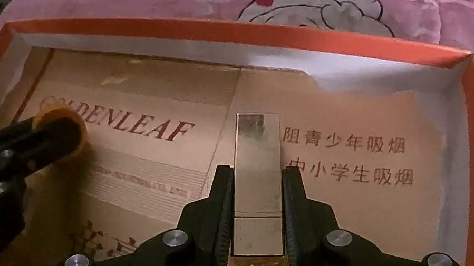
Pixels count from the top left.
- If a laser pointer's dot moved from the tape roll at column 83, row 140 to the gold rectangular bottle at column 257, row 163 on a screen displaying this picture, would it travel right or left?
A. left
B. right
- B.
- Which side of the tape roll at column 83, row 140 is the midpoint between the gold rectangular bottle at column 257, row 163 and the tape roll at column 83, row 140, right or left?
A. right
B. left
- A.
